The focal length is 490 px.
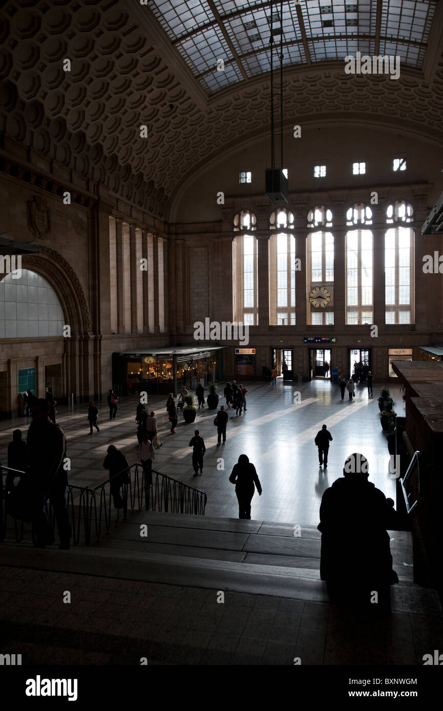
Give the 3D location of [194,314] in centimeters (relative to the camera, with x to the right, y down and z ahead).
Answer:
(-195, -298, 3581)

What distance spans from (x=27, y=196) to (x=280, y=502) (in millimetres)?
16787

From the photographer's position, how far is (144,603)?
3676 millimetres

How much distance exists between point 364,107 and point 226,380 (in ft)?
65.5

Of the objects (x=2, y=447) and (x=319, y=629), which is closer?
(x=319, y=629)

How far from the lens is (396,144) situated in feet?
104

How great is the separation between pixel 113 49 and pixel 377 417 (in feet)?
62.6

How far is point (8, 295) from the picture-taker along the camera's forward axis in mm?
19828

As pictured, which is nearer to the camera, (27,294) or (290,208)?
(27,294)

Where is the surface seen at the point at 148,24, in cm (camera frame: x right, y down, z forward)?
(-316, -1430, 2109)

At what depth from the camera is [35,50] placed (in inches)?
722

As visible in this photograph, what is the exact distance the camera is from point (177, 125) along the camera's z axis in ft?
96.8

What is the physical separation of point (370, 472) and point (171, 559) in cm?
835

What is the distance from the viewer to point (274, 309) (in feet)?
115

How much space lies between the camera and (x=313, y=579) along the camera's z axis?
421 cm

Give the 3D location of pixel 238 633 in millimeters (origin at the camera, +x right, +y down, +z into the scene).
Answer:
(115, 1840, 3232)

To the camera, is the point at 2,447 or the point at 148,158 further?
the point at 148,158

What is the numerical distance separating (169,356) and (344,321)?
1372cm

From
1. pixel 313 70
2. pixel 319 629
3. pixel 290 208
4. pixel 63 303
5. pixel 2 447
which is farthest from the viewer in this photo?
pixel 290 208

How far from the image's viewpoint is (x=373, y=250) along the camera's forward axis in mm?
32719

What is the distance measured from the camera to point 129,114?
83.5ft

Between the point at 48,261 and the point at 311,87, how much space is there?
1951cm

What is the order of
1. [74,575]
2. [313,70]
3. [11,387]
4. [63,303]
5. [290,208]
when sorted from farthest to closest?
1. [290,208]
2. [313,70]
3. [63,303]
4. [11,387]
5. [74,575]
